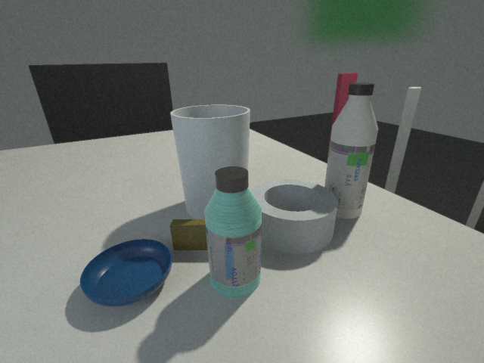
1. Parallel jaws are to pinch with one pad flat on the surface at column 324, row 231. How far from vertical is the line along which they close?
approx. 90 deg
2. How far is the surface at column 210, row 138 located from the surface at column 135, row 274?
approx. 0.177 m
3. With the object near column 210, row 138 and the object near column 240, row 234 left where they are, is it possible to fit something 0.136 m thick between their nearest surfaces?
no
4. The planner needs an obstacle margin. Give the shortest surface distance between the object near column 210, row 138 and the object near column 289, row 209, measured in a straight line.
approx. 0.018 m
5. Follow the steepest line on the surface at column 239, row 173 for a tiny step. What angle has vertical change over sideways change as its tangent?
approx. 1 deg
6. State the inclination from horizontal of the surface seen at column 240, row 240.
approx. 90 deg
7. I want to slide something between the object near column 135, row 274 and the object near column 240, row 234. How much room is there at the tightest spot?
approx. 0.040 m
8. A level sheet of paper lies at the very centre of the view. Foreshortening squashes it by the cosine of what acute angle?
approx. 65 deg
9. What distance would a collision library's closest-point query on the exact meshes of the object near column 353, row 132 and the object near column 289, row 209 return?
approx. 0.013 m
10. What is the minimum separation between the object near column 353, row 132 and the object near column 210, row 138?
approx. 0.115 m
